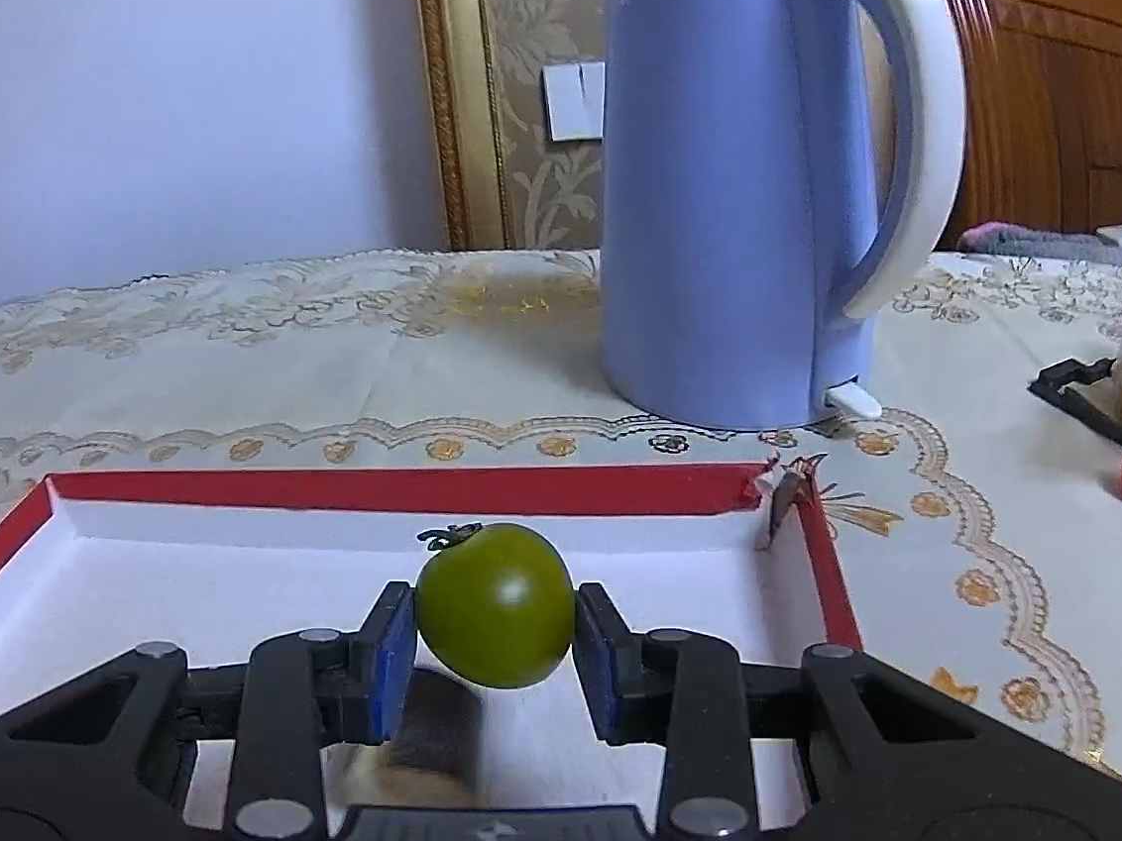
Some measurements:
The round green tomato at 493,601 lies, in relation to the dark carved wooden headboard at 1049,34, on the left side of it in the image.
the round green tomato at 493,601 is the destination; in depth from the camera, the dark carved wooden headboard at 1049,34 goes closer
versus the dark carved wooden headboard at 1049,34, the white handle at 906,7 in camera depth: closer
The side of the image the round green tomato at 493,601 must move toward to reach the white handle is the right.
